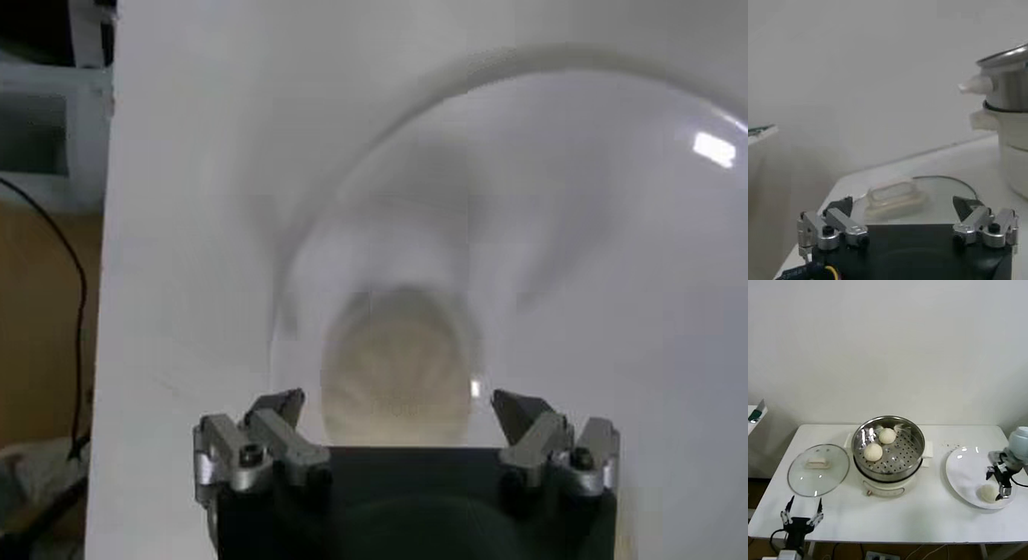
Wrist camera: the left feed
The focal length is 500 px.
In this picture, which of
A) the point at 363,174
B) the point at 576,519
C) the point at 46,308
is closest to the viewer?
the point at 576,519

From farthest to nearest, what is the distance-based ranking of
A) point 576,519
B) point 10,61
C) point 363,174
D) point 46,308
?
point 46,308 > point 10,61 > point 363,174 > point 576,519

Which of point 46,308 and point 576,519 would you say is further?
point 46,308

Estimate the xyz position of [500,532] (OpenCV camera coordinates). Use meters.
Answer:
(0.032, 0.064, 0.126)

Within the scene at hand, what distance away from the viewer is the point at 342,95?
279 mm

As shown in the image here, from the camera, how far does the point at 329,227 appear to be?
0.27 m

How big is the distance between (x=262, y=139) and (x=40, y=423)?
3.633 feet

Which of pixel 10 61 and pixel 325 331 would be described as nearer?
pixel 325 331

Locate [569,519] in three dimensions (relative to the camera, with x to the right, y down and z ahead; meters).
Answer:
(0.054, 0.066, 0.136)

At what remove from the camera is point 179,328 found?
28.5 centimetres

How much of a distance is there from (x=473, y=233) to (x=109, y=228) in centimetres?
20.6

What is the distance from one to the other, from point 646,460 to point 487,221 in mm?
168

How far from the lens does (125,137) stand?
0.919 ft

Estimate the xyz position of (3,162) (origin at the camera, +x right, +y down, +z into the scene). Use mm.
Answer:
(-583, -186, 780)

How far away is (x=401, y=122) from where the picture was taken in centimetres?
27.9

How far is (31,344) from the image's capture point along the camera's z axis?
3.503 feet

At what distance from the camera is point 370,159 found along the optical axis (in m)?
0.26

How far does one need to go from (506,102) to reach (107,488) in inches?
12.31

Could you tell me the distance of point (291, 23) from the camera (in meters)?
0.28

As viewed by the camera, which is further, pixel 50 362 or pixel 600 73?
pixel 50 362

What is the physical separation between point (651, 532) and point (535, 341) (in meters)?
0.13

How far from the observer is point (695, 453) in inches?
11.26

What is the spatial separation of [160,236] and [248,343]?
0.257ft
